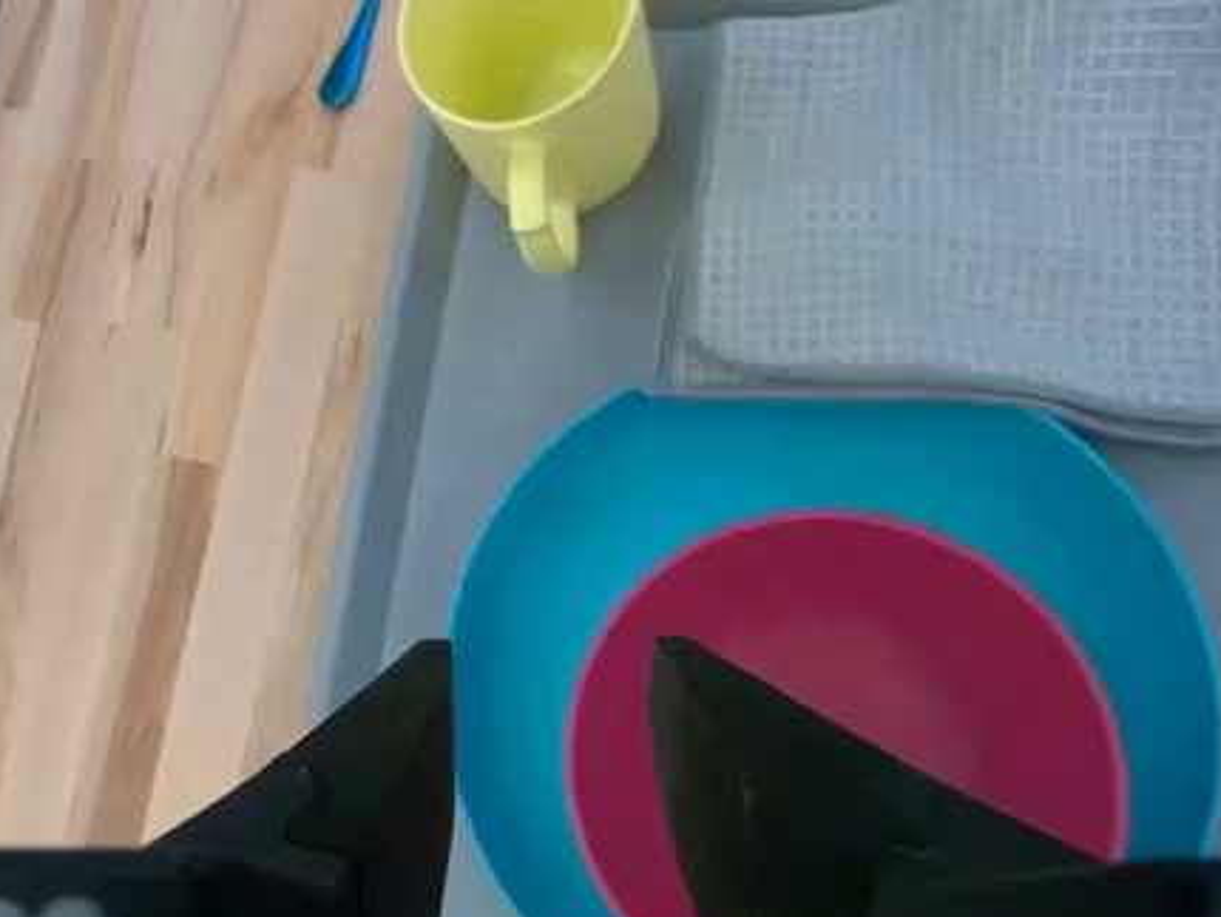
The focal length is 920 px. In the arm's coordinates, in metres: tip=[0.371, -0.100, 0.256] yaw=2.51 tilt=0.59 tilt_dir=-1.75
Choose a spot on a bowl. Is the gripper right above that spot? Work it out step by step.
Bowl: at (870, 708)
Going straight down, the gripper lands at: (696, 683)
Offset right in the picture ≈ 0.058 m
Offset up in the picture ≈ -0.008 m
Picture right, in the arm's axes = (cos(yaw), sin(yaw)) = (cos(2.51), sin(2.51)) = (-0.807, 0.590)
Picture up, in the arm's axes = (-sin(yaw), cos(yaw)) = (-0.590, -0.807)
Move = offset right * picture right + offset up * picture up = 0.058 * (-0.807, 0.590) + (-0.008) * (-0.590, -0.807) = (-0.042, 0.041) m
New position = tip + move = (0.371, -0.100) + (-0.042, 0.041) = (0.329, -0.059) m
Distance to move = sqrt((-0.042)^2 + 0.041^2) = 0.059 m
Lined up (within 0.02 m)? 0.059 >= 0.02, so no
